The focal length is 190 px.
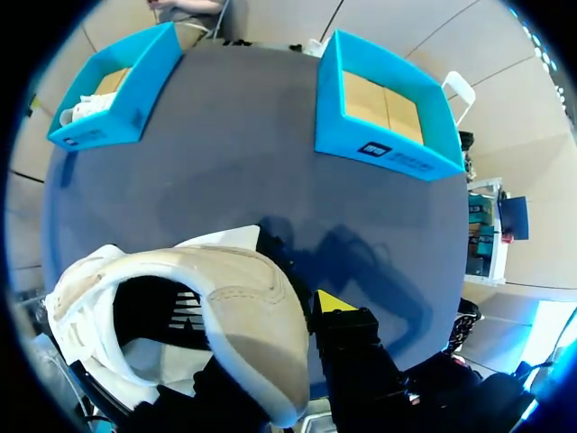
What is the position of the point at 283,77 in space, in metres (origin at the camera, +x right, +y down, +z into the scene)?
(-0.044, -0.361, 0.372)

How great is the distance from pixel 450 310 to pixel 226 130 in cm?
92.3

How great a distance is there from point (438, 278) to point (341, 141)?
52.1 cm

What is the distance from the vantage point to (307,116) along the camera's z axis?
0.383 m

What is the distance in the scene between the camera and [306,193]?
0.375 meters

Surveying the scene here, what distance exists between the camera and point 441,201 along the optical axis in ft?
1.598

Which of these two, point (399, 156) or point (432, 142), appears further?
point (432, 142)

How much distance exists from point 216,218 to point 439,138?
2.024 ft

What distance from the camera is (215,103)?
0.331 meters

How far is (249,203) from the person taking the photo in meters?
0.346

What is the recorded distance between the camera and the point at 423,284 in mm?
456

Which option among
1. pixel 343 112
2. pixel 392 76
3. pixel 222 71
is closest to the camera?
pixel 343 112

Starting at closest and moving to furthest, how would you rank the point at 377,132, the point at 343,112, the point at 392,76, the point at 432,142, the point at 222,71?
the point at 343,112, the point at 377,132, the point at 222,71, the point at 392,76, the point at 432,142

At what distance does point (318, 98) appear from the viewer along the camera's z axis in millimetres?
375

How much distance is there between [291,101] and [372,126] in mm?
218

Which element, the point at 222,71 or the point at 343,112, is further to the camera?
the point at 222,71

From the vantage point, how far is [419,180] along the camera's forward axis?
0.461 m

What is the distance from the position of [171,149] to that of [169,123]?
71 millimetres

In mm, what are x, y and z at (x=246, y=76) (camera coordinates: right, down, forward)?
(-133, -355, 349)

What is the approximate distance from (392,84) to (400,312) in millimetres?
676

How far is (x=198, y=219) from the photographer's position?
32.1 centimetres

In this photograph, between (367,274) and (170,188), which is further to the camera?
(367,274)

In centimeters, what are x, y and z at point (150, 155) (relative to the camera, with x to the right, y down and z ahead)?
(-32.3, -14.2, 29.3)
